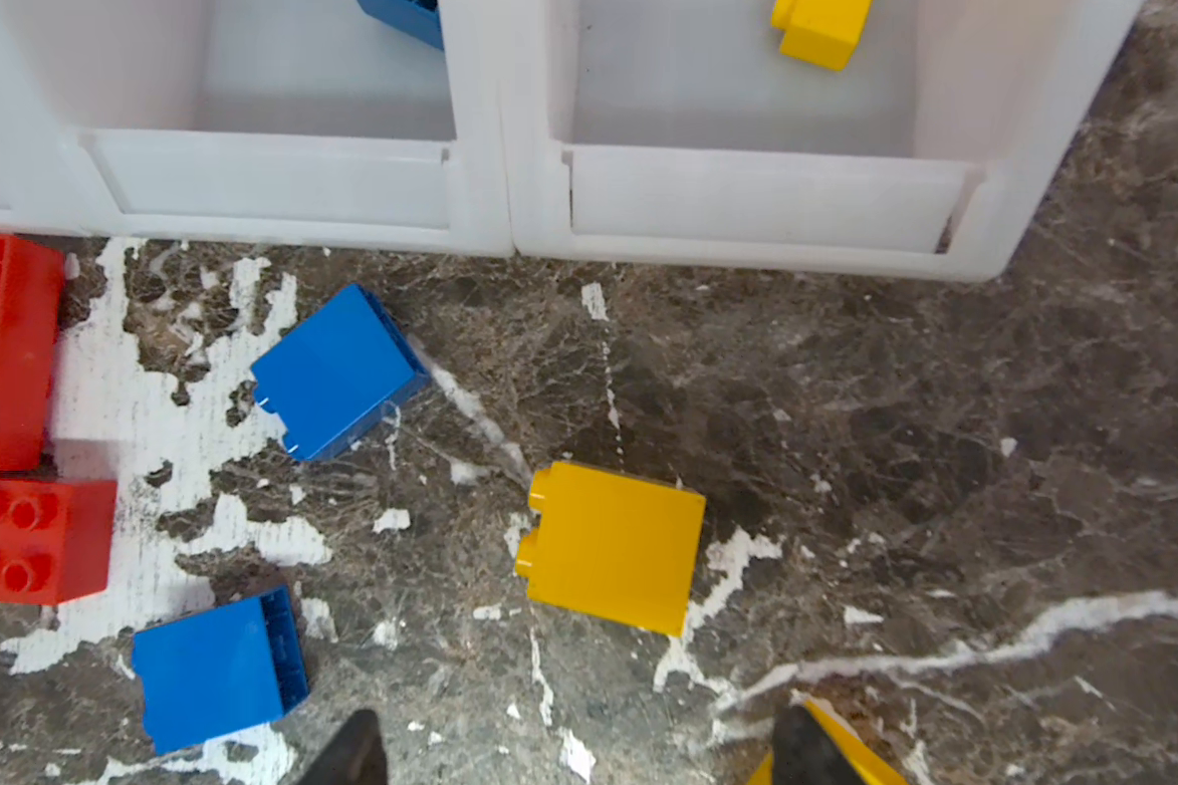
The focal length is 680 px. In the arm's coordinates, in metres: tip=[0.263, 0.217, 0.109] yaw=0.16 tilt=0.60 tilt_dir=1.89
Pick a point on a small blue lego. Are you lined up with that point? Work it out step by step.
Small blue lego: pixel (341, 370)
Going straight down, the gripper lands at: (599, 622)
Gap right in the image ≈ -0.073 m
Gap up in the image ≈ 0.059 m
Image right, in the arm's axes = (cos(yaw), sin(yaw)) = (cos(0.16), sin(0.16)) = (0.987, 0.159)
Image up, in the arm's axes = (-sin(yaw), cos(yaw)) = (-0.159, 0.987)
Move = gap right * image right + gap up * image up = -0.073 * (0.987, 0.159) + 0.059 * (-0.159, 0.987) = (-0.081, 0.047) m
Target = tip + move = (0.263, 0.217) + (-0.081, 0.047) = (0.182, 0.264) m
Distance to move = sqrt((-0.081)^2 + 0.047^2) = 0.094 m
Lined up (within 0.02 m)? 0.094 >= 0.02, so no
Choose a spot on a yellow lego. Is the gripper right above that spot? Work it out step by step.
Yellow lego: pixel (610, 550)
Going straight down, the gripper lands at: (599, 622)
Gap right in the image ≈ 0.003 m
Gap up in the image ≈ 0.016 m
Image right, in the arm's axes = (cos(yaw), sin(yaw)) = (cos(0.16), sin(0.16)) = (0.987, 0.159)
Image up, in the arm's axes = (-sin(yaw), cos(yaw)) = (-0.159, 0.987)
Move = gap right * image right + gap up * image up = 0.003 * (0.987, 0.159) + 0.016 * (-0.159, 0.987) = (0.000, 0.016) m
Target = tip + move = (0.263, 0.217) + (0.000, 0.016) = (0.263, 0.233) m
Distance to move = sqrt(0.000^2 + 0.016^2) = 0.016 m
Lined up (within 0.02 m)? 0.016 < 0.02, so yes
